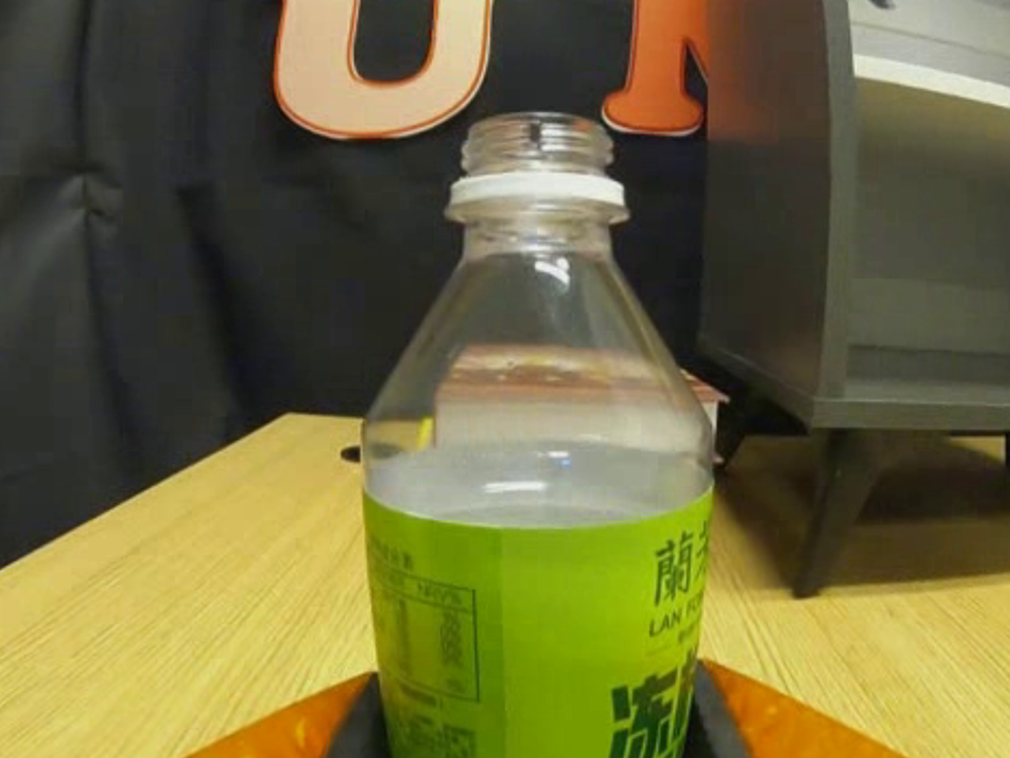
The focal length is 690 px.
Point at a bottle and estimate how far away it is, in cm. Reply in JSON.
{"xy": [538, 560], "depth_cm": 9.3}
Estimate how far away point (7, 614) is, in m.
0.266
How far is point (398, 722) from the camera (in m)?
0.107
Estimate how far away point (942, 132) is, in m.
0.378
